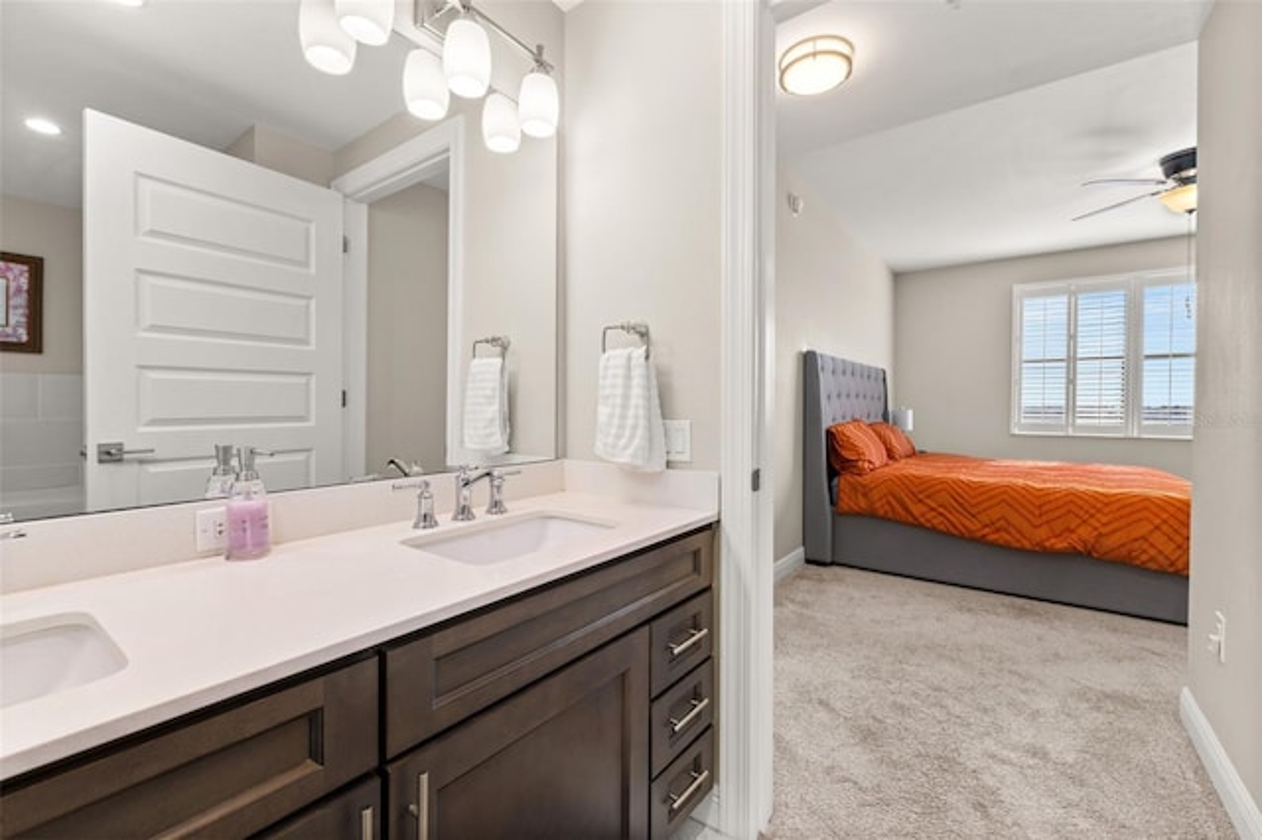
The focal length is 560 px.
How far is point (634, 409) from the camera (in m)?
1.555
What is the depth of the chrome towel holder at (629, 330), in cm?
161.9
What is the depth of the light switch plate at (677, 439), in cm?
155.9
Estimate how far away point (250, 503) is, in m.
1.064
